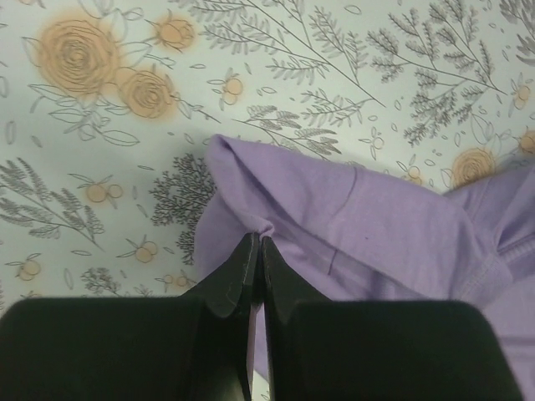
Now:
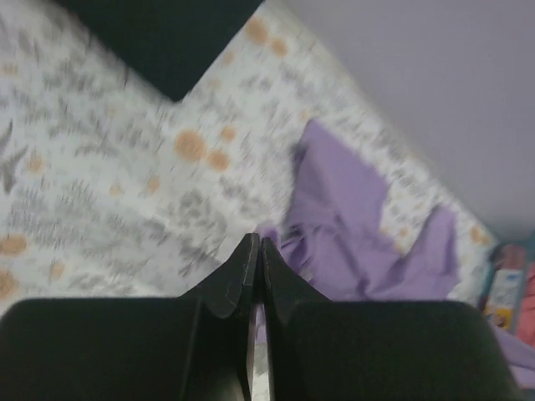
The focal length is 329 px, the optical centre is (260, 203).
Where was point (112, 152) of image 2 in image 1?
out of view
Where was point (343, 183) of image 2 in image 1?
out of view
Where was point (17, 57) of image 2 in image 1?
out of view
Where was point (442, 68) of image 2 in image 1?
out of view
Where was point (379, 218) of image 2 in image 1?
out of view
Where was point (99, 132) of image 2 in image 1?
out of view
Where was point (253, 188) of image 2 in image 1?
out of view
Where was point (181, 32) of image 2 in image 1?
out of view
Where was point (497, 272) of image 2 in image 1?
out of view
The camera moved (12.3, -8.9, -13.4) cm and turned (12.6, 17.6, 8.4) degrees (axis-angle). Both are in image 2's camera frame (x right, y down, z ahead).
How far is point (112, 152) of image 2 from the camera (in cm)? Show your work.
Same point in image 1: out of view, so can't triangulate
Estimated depth ≈ 36.7 cm
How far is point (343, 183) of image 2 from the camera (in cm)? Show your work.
Same point in image 1: out of view, so can't triangulate
Estimated depth ≈ 53.6 cm
